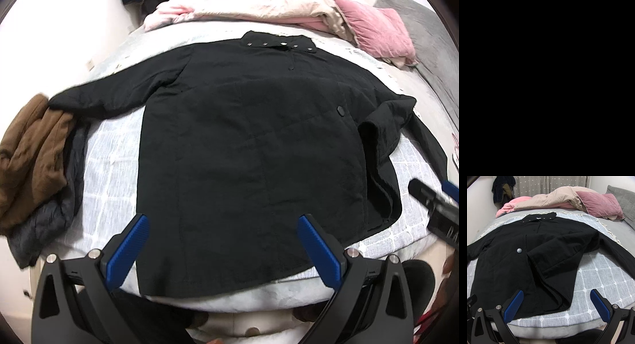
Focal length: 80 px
### Let me know the depth of the pink pillow @ (599, 203). No need to be exact. Spell it out.
Sixty-five centimetres

### how far away is the point at (500, 308) from the camera in this shot
No need to be exact. Spell it out.
Six centimetres

### Need the closer of the point at (579, 199) and the point at (554, 321) to the camera.
The point at (554, 321)

### Estimate the distance that separates the point at (618, 279) and the pink pillow @ (599, 203). No need to be exact. Spell it out.
Ninety-two centimetres

